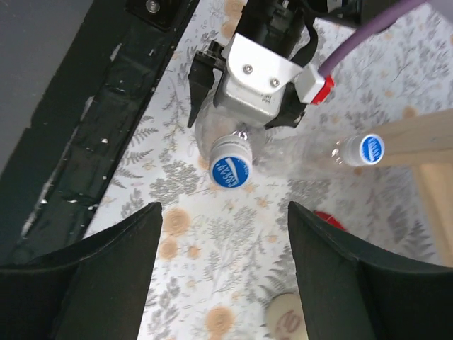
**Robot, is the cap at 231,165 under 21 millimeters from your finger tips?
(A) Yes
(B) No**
B

